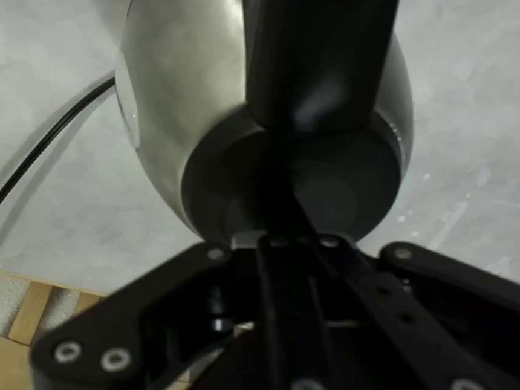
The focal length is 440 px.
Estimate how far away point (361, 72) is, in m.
0.136
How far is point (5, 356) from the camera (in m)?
0.465
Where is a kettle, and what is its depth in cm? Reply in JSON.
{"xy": [265, 95], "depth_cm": 14.2}
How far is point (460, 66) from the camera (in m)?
0.371
